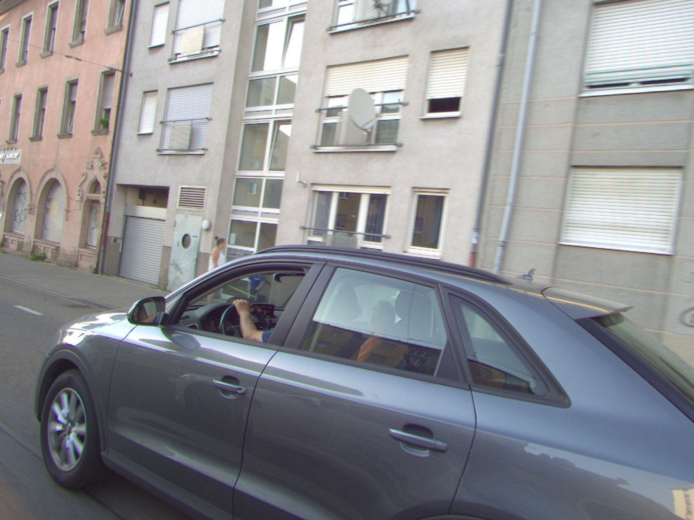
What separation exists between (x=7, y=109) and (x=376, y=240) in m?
22.1

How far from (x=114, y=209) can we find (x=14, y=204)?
32.8 ft

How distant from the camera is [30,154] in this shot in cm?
1964

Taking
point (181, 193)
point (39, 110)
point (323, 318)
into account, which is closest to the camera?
point (323, 318)

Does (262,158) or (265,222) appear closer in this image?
(265,222)

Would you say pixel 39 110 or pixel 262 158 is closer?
pixel 262 158

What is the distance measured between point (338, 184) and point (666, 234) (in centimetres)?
633

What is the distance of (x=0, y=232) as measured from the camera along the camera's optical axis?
70.0 ft

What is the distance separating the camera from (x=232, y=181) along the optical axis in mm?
12423

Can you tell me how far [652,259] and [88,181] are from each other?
1744cm

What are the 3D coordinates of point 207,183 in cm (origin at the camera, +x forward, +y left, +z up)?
(1235, 389, 205)

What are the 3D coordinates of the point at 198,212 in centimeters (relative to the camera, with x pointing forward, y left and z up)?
(1253, 422, 129)

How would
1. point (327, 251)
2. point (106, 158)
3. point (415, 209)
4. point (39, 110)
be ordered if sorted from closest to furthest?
point (415, 209) < point (327, 251) < point (106, 158) < point (39, 110)

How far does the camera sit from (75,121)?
56.6 ft

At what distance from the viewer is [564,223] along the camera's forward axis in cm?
718

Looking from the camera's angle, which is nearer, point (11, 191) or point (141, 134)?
point (141, 134)

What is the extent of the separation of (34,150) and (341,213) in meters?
15.8

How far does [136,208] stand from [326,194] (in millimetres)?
8742

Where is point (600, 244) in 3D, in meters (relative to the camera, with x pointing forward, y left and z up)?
(6.88, -4.22, 0.25)

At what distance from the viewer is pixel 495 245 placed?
303 inches

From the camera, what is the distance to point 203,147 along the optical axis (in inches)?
501

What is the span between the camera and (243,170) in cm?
1277

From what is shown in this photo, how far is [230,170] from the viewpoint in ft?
40.6
